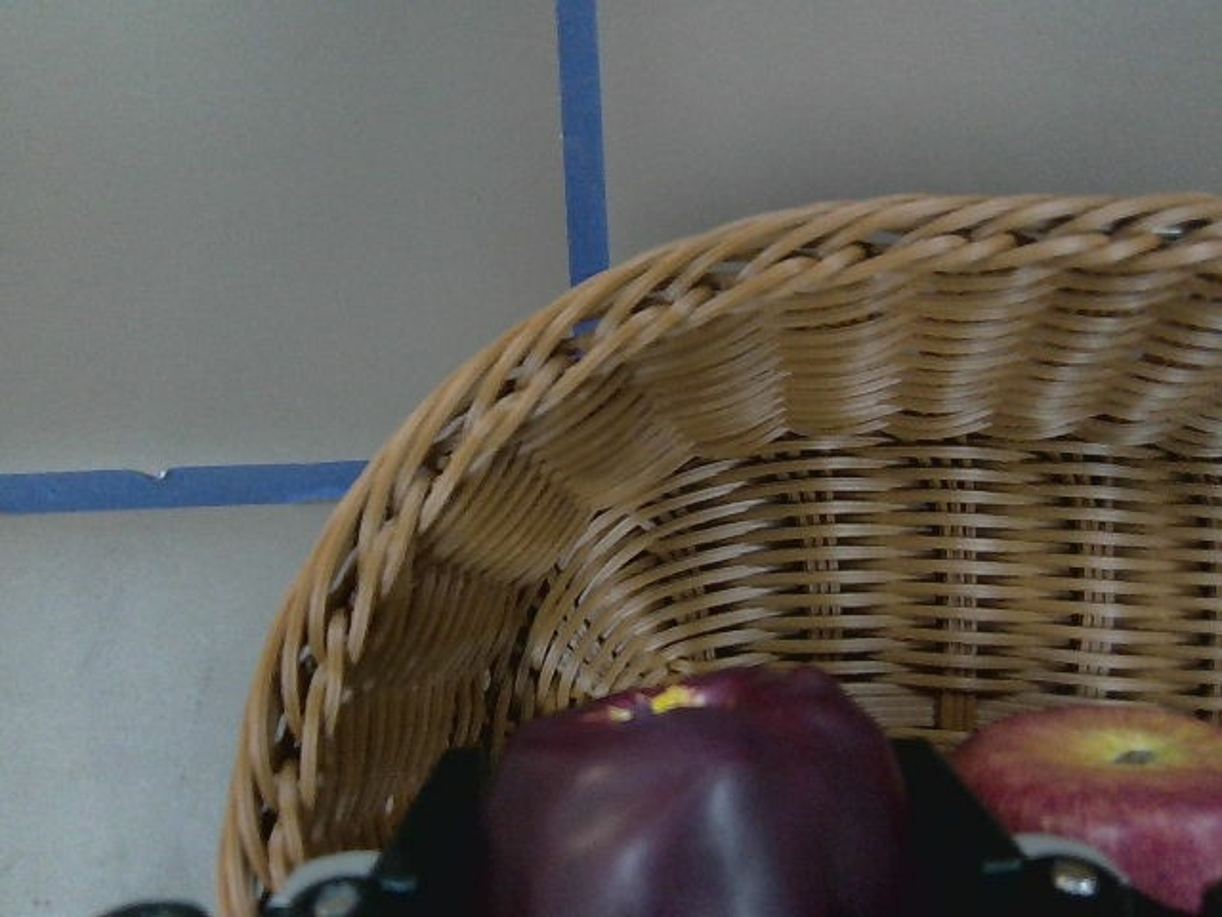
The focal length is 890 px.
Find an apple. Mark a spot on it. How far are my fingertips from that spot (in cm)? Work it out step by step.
Where the fingertips would meet: at (680, 778), depth ≈ 16.0 cm
Apple: at (732, 791), depth ≈ 12.9 cm
Forward = object depth - fingertip depth = 12.9 - 16.0 = -3.1 cm
Right of the fingertips ≈ 0.5 cm
Down from the fingertips ≈ -0.9 cm
Straight-line distance = √(forward² + right² + down²) = √((-3.1)² + 0.5² + (-0.9)²) = 3.3 cm
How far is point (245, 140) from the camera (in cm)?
21.9
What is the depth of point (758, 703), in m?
0.142
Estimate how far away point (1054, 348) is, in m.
0.192
